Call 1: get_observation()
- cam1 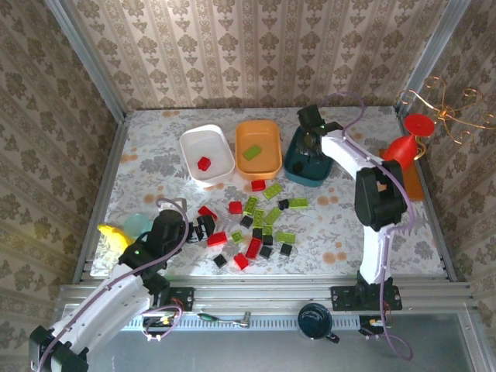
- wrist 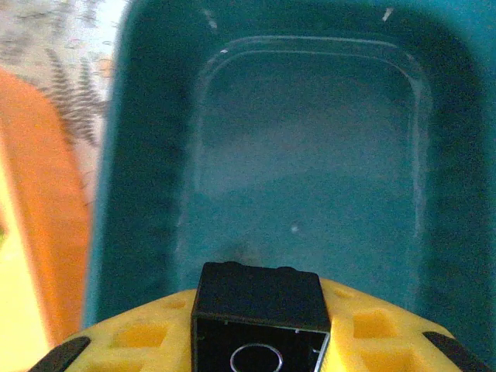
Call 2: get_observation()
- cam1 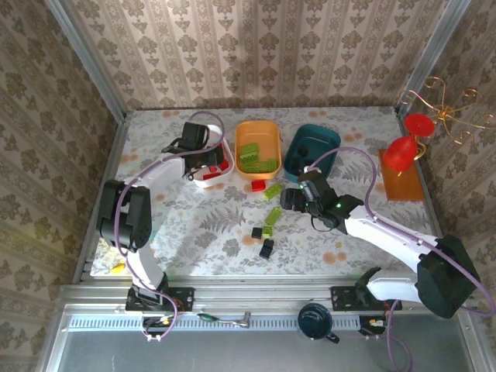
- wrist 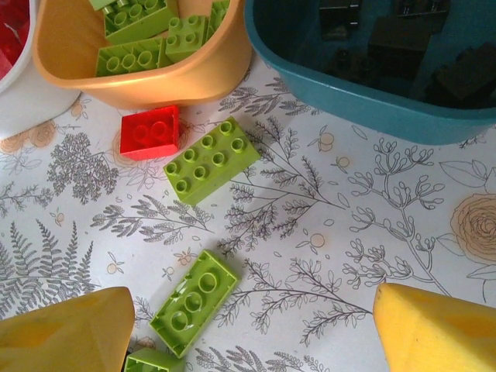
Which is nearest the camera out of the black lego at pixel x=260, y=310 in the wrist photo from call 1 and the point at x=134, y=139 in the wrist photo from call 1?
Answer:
Should be the black lego at pixel x=260, y=310 in the wrist photo from call 1.
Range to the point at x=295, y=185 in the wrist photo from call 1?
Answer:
It's roughly 0.174 m from the lens.
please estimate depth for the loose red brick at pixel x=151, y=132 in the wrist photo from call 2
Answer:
0.228 m.
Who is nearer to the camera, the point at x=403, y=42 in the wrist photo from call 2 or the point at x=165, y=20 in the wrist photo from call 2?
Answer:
The point at x=403, y=42 in the wrist photo from call 2 is nearer.
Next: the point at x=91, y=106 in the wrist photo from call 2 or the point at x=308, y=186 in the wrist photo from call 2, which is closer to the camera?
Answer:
Closer: the point at x=308, y=186 in the wrist photo from call 2
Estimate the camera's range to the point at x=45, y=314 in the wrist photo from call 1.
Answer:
Its depth is about 0.125 m.
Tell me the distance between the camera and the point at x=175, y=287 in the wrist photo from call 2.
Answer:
Close to 0.204 m.
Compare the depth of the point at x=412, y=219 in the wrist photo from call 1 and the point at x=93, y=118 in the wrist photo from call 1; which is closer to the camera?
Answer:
the point at x=412, y=219 in the wrist photo from call 1
